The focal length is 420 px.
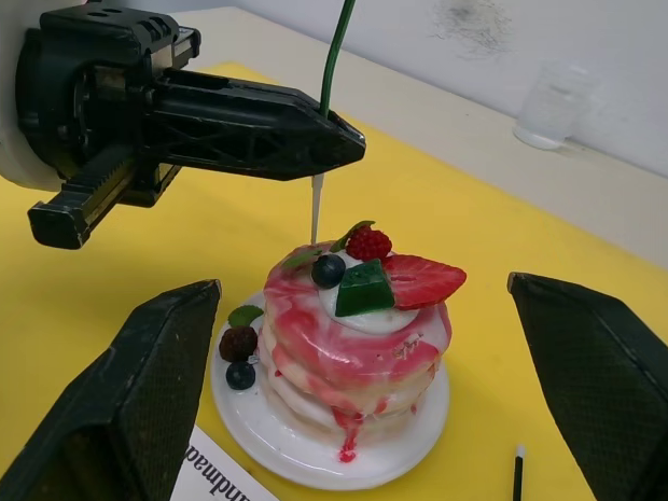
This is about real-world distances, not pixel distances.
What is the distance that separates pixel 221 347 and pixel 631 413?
0.177 meters

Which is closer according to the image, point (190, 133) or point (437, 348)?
point (190, 133)

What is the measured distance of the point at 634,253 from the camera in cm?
40.9

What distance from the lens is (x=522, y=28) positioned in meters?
0.609

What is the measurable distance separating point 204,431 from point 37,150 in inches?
5.30

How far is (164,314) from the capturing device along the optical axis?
7.4cm

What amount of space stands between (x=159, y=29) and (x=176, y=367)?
11.3 cm

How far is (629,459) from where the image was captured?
0.212 feet

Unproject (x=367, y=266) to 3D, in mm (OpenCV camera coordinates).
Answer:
(13, 7, 169)

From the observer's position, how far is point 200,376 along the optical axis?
0.297 ft

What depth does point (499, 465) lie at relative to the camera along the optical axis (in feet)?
0.695

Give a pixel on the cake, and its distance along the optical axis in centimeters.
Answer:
(355, 329), 16.5 centimeters

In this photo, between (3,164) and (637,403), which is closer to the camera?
(637,403)

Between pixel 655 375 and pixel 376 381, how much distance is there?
0.109 metres

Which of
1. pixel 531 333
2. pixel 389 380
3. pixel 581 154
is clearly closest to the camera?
pixel 531 333

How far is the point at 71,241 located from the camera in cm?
10.8

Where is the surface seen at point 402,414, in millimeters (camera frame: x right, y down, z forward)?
(30, 72, 187)

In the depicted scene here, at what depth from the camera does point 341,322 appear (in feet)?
0.545
